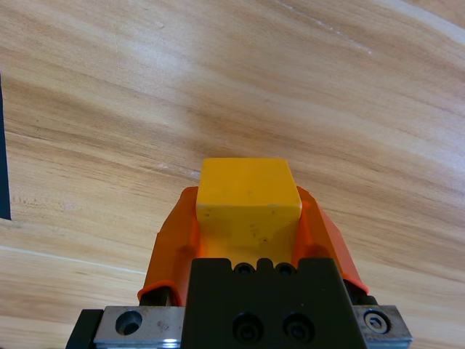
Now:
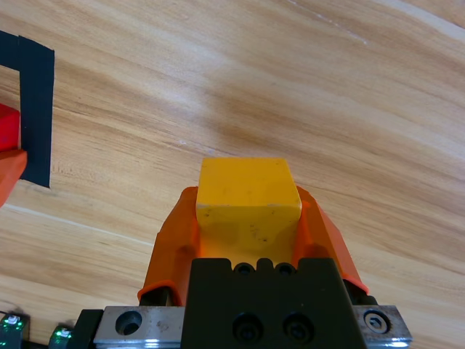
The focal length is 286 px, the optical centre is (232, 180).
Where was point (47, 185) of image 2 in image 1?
[8, 217]
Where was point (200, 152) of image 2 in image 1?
[184, 176]
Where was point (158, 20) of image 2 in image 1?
[127, 29]
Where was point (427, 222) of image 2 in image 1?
[427, 235]
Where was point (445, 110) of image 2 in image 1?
[452, 123]
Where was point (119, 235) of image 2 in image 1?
[98, 264]
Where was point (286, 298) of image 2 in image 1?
on the gripper
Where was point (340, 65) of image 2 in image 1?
[341, 78]
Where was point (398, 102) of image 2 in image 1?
[403, 116]
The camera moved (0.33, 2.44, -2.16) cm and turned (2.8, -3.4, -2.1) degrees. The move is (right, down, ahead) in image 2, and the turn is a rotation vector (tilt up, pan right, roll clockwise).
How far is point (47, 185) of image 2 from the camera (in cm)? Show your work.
Same point in image 1: (8, 217)
Lens distortion: small
Without the rotation = (8, 217) rotated by (-2.8, 3.4, 2.1) degrees = (31, 222)
Disparity in y = 222 − 185 = 37 px
Pixels from centre = 222 − 180 = 42 px
Depth = (focal length × move down − pixels from centre × move ahead) / disparity = (286 × 2.44 − 42 × (-2.16)) / 37 = (697.84 − (-90.72)) / 37 = 788.56 / 37 = 21.3 cm
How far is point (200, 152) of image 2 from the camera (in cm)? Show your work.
Same point in image 1: (184, 176)
Lens distortion: small
Without the rotation = (184, 176) rotated by (-2.8, 3.4, 2.1) degrees = (201, 189)
Disparity in y = 189 − 152 = 37 px
Pixels from centre = 189 − 180 = 9 px
Depth = (focal length × move down − pixels from centre × move ahead) / disparity = (286 × 2.44 − 9 × (-2.16)) / 37 = (697.84 − (-19.44)) / 37 = 717.28 / 37 = 19.4 cm
